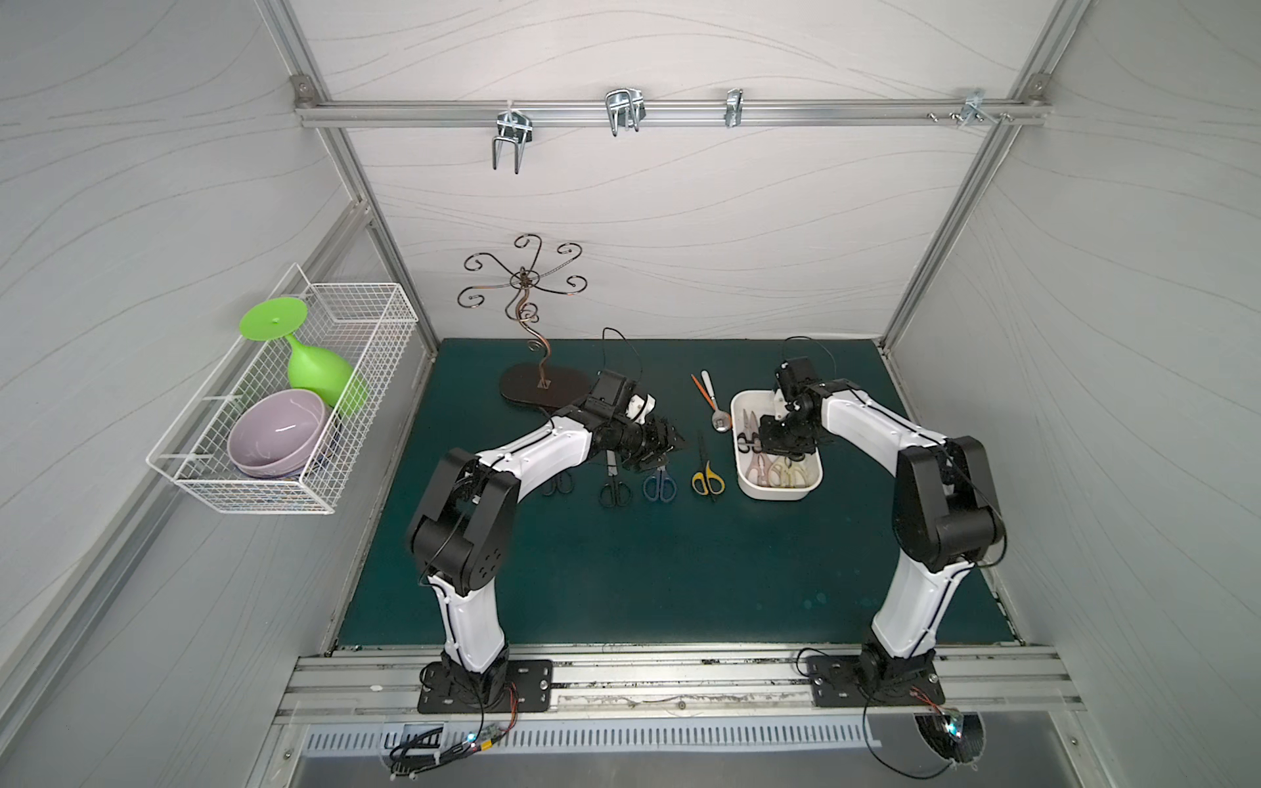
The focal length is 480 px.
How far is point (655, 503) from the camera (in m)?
0.958
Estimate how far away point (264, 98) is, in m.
0.723
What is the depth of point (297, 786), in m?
0.690
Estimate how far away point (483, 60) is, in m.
0.781
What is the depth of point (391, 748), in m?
0.705
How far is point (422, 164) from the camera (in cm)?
92.1
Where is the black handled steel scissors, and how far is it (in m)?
(616, 492), 0.960 m
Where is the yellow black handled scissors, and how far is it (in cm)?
(707, 481), 97.7 cm
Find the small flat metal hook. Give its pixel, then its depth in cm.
(732, 116), 79.3 cm
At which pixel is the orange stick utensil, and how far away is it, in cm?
(696, 382), 116.2 cm
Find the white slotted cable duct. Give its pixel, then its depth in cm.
(318, 737), 71.6 cm
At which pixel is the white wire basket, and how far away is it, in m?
(288, 415), 0.627 m
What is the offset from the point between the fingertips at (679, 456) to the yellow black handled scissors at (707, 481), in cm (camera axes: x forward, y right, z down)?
8.0, 6.3, 6.2
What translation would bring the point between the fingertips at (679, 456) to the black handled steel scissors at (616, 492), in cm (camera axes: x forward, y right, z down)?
6.3, -12.1, 8.0
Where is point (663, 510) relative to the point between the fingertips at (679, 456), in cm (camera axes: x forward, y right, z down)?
5.5, -2.8, 11.5
